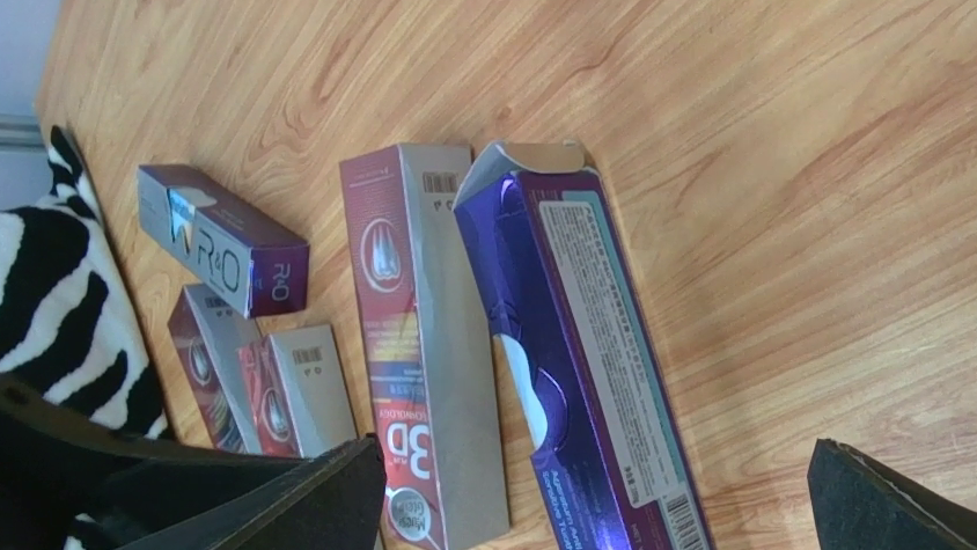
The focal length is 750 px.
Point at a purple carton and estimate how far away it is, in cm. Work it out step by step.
Position in the image: (536, 226)
Edge pixels: (526, 416), (658, 374)
Size in the image = √((658 − 526)² + (416 − 374)²) = 139 px
True size ≈ 5.4 cm
Depth = focal length × true size / size in the image = 750 × 5.4 / 139 = 29.1 cm
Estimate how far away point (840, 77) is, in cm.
23.8
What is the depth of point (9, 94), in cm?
83.0
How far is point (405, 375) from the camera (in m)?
0.360
